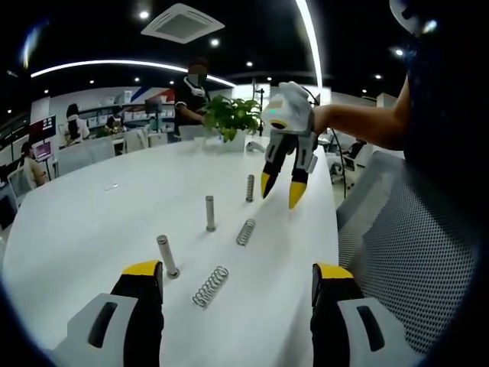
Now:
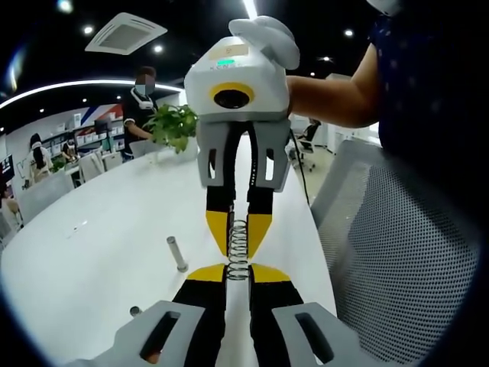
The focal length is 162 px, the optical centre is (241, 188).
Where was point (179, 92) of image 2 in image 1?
[232, 88]
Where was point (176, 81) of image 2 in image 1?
[230, 76]
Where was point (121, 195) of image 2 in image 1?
[165, 167]
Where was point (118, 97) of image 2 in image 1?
[171, 82]
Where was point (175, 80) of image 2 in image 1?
[229, 75]
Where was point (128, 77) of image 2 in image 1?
[182, 65]
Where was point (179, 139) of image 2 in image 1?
[228, 129]
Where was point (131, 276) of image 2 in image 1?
[162, 227]
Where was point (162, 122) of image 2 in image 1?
[214, 111]
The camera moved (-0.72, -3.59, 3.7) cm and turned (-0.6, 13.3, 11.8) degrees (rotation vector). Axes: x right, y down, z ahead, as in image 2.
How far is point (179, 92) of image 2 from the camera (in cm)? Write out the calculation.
Match in image 1: (232, 88)
Lens distortion: too large to triangulate
Estimated depth ≈ 457.9 cm
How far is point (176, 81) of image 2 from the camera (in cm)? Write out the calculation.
Match in image 1: (230, 76)
Lens distortion: too large to triangulate
Estimated depth ≈ 396.1 cm
